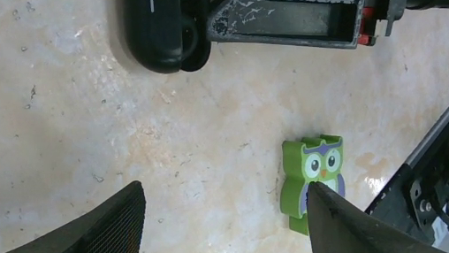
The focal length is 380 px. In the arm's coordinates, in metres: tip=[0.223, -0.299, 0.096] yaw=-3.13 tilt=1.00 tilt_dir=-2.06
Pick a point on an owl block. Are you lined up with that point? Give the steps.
Owl block: pixel (312, 155)
Where the gripper would land if it went straight down: (139, 171)
Error right in the picture ≈ 0.124 m
Error up in the picture ≈ 0.005 m
Picture right, in the arm's axes = (cos(yaw), sin(yaw)) = (cos(-3.13), sin(-3.13)) = (-1.000, -0.012)
Picture up, in the arm's axes = (-sin(yaw), cos(yaw)) = (0.012, -1.000)
Move = error right · picture right + error up · picture up = 0.124 · (-1.000, -0.012) + 0.005 · (0.012, -1.000) = (-0.124, -0.006) m
Target = tip + move = (0.223, -0.299) + (-0.124, -0.006) = (0.099, -0.305) m
Length of the move = √((-0.124)² + (-0.006)²) = 0.124 m
Lined up (within 0.02 m)? 0.124 ≥ 0.02, so no
